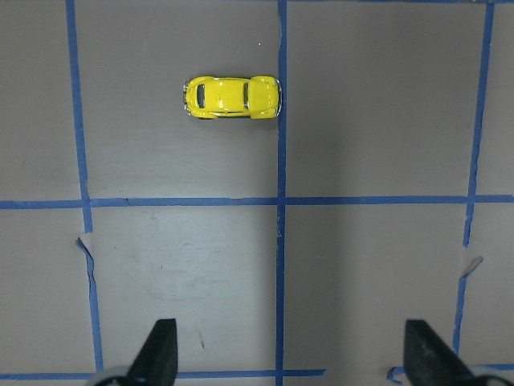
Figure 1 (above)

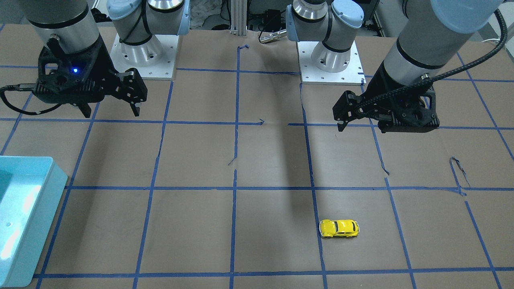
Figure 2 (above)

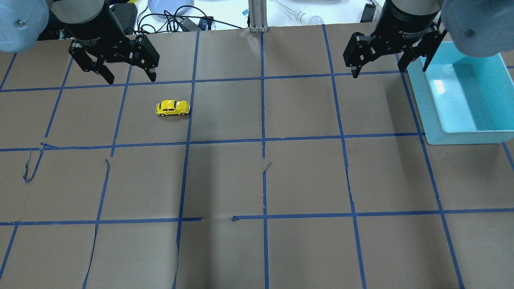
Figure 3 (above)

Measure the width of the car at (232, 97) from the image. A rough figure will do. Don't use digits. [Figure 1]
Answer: Four centimetres.
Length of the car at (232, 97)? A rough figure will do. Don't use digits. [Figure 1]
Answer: Twelve centimetres.
